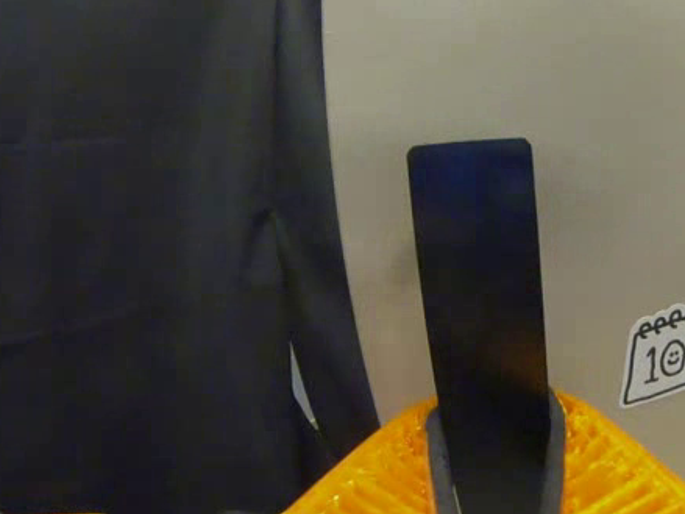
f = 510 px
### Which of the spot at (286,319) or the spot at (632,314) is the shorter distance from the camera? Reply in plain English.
Of the spot at (286,319) and the spot at (632,314), nearest the camera position is the spot at (632,314).

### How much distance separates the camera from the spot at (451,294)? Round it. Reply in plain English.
Looking through the camera, the spot at (451,294) is about 12 cm away.

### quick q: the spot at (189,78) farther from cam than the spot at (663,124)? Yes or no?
Yes

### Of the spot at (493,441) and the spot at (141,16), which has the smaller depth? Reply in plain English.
Between the spot at (493,441) and the spot at (141,16), the one that comes first in depth is the spot at (493,441).

